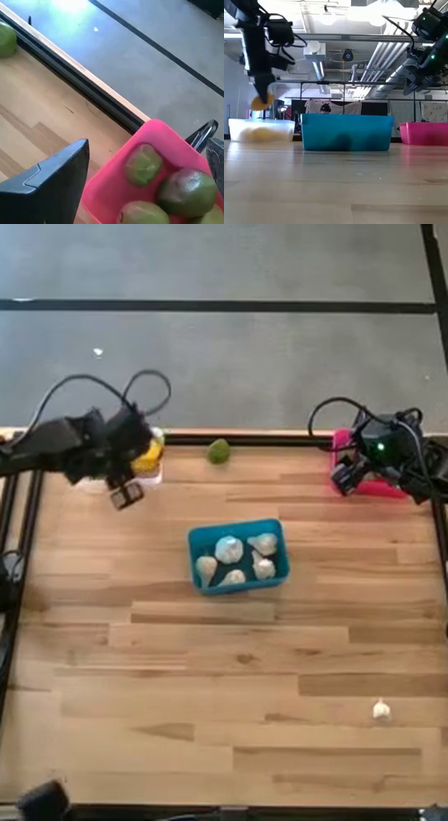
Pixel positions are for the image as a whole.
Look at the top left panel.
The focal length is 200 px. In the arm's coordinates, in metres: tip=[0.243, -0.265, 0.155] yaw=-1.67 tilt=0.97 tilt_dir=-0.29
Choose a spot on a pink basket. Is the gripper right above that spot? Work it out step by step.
Pink basket: at (135, 140)
Spot straight below the gripper: (105, 198)
Gap right in the image ~ 0.023 m
Gap up in the image ~ 0.057 m
Image right, in the arm's axes = (cos(yaw), sin(yaw)) = (cos(-1.67), sin(-1.67)) = (-0.099, -0.995)
Image up, in the arm's axes = (-sin(yaw), cos(yaw)) = (0.995, -0.099)
Move = gap right * image right + gap up * image up = 0.023 * (-0.099, -0.995) + 0.057 * (0.995, -0.099) = (0.054, -0.029) m
New position = tip + move = (0.243, -0.265) + (0.054, -0.029) = (0.297, -0.294) m
Distance to move = sqrt(0.054**2 + (-0.029)**2) = 0.061 m
Lined up (within 0.02 m)? 0.061 >= 0.02, so no
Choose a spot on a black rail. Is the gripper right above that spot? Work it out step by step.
Black rail: at (79, 78)
Spot straight below the gripper: (105, 198)
Gap right in the image ~ -0.055 m
Gap up in the image ~ 0.161 m
Image right, in the arm's axes = (cos(yaw), sin(yaw)) = (cos(-1.67), sin(-1.67)) = (-0.099, -0.995)
Image up, in the arm's axes = (-sin(yaw), cos(yaw)) = (0.995, -0.099)
Move = gap right * image right + gap up * image up = -0.055 * (-0.099, -0.995) + 0.161 * (0.995, -0.099) = (0.166, 0.039) m
New position = tip + move = (0.243, -0.265) + (0.166, 0.039) = (0.409, -0.226) m
Distance to move = sqrt(0.166**2 + 0.039**2) = 0.171 m
Lined up (within 0.02 m)? 0.171 >= 0.02, so no
